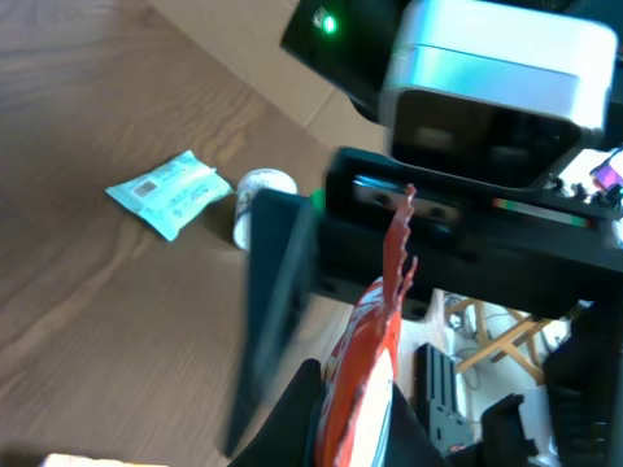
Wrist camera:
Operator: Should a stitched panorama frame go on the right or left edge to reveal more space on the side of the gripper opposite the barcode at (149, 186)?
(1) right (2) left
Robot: (1) right
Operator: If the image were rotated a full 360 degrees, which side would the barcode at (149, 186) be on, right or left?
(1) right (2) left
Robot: (2) left
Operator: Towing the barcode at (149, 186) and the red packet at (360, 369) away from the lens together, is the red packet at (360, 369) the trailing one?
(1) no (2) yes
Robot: (2) yes
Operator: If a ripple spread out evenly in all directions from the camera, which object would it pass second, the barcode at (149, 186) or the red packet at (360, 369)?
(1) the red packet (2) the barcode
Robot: (2) the barcode
